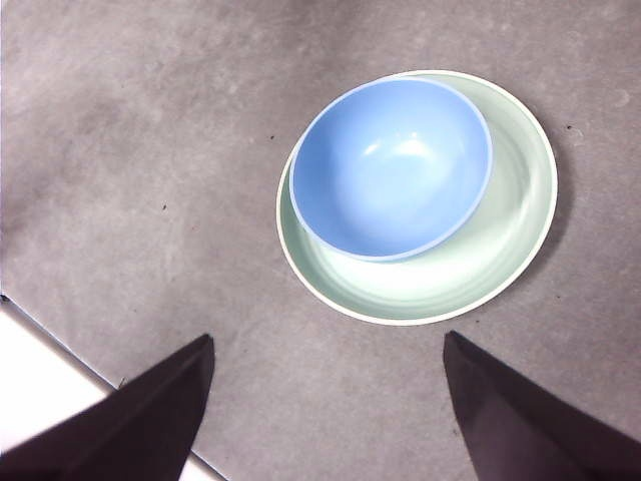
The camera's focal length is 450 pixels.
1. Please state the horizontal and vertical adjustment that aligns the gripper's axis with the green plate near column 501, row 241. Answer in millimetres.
119 mm to the right / 43 mm down
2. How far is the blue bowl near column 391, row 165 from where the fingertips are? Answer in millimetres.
267 mm
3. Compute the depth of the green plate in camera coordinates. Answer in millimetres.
314 mm
